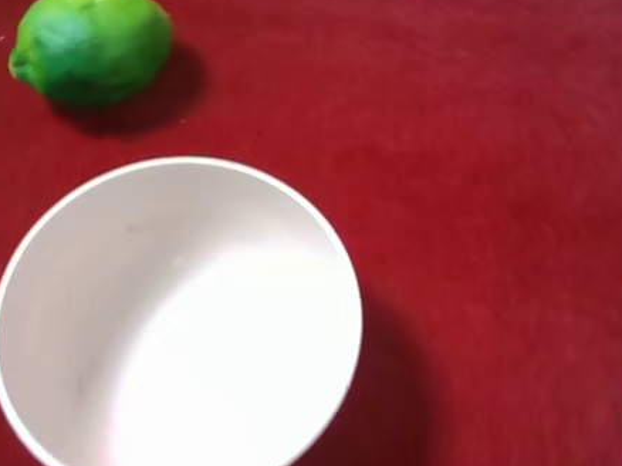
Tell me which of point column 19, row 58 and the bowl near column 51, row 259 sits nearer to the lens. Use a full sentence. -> Between point column 19, row 58 and the bowl near column 51, row 259, the lens is nearest to the bowl near column 51, row 259.
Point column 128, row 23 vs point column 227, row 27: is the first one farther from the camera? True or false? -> false
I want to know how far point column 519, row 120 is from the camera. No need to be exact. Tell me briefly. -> Point column 519, row 120 sits 48 cm from the camera.
